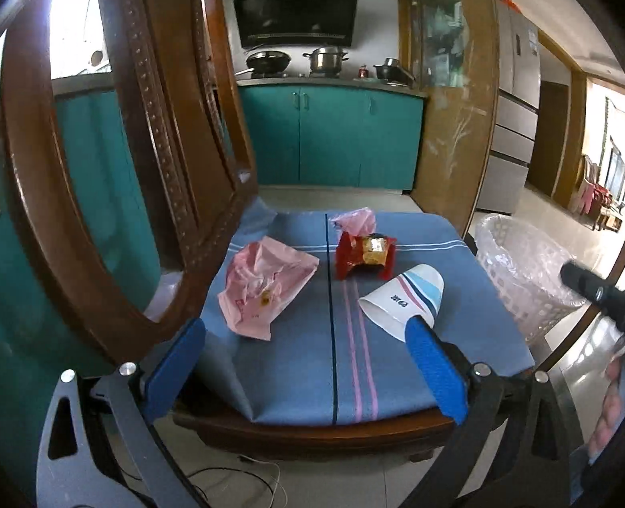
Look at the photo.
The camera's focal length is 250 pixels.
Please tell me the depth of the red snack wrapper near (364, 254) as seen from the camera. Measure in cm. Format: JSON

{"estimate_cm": 33.7}

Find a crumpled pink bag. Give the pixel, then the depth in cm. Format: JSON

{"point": [262, 286], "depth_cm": 27.0}

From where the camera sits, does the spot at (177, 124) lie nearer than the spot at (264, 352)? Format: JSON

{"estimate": true}

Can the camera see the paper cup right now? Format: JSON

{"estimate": true}

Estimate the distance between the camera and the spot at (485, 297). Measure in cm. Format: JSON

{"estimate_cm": 29.1}

